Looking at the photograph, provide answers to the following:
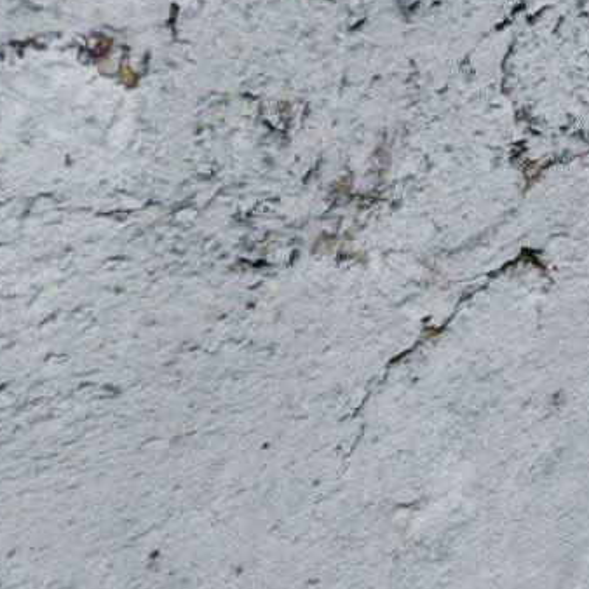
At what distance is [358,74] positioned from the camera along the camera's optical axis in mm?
1603

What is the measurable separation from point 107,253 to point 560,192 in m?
1.70

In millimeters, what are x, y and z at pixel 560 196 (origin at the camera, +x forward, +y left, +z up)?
(2222, -989, 360)

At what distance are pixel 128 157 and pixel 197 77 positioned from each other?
26cm

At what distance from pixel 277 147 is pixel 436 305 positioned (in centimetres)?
89

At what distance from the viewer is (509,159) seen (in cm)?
202

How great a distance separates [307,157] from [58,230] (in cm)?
70

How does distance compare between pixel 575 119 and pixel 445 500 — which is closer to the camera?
pixel 575 119

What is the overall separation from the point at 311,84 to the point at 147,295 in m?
0.71

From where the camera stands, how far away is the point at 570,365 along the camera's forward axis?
2.69 metres

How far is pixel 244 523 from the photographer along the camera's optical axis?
196 centimetres

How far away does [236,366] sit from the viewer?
1.71 m

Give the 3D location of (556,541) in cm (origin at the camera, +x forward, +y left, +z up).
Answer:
(330, -153, -146)

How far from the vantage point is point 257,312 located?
1686mm

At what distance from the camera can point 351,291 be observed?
1.85m

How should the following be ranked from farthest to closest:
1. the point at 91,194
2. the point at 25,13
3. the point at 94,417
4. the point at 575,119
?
1. the point at 575,119
2. the point at 94,417
3. the point at 91,194
4. the point at 25,13

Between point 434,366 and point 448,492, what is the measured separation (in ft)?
2.42

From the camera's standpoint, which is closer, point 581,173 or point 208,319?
point 208,319

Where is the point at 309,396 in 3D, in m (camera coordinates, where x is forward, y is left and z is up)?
(1.91, -0.04, -0.36)

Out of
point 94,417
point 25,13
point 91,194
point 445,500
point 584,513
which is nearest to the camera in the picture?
point 25,13

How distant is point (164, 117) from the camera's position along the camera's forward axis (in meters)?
1.36

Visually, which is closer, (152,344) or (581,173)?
(152,344)

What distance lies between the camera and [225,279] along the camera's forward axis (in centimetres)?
159
